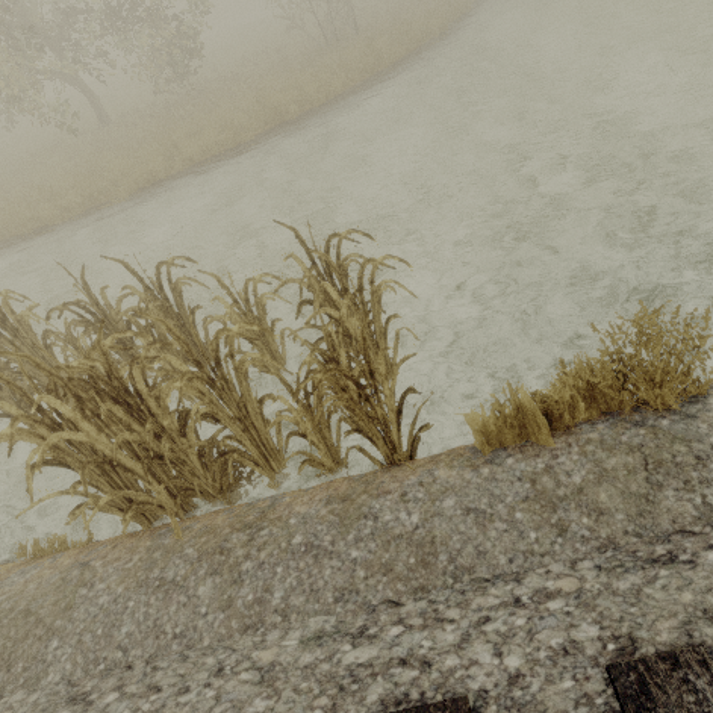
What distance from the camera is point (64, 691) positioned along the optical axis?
2802mm

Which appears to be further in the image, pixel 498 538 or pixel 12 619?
pixel 12 619

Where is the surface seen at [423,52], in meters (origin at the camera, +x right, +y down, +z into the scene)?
(2.42, -10.51, 17.34)

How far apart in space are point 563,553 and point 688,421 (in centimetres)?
121

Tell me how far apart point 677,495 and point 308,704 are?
218 centimetres

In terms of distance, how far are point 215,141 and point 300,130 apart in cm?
269

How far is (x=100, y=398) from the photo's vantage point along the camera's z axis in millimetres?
3804

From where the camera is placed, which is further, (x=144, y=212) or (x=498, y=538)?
(x=144, y=212)

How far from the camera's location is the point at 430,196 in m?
8.40

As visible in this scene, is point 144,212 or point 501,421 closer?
point 501,421

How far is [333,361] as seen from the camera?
3.90 metres

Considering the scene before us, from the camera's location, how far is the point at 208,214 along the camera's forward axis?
11.2 meters

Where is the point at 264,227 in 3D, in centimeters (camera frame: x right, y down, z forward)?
(-170, -242, 962)

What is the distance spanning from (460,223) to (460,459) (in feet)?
16.4

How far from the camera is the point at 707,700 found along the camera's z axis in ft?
5.42

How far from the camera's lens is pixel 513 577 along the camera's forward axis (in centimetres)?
241

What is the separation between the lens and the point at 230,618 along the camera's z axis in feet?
9.28

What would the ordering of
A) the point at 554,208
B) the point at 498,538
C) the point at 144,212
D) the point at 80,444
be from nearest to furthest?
1. the point at 498,538
2. the point at 80,444
3. the point at 554,208
4. the point at 144,212

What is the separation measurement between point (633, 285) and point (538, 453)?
309cm

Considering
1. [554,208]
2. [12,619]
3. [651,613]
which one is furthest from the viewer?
[554,208]

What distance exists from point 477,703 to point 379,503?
132 cm
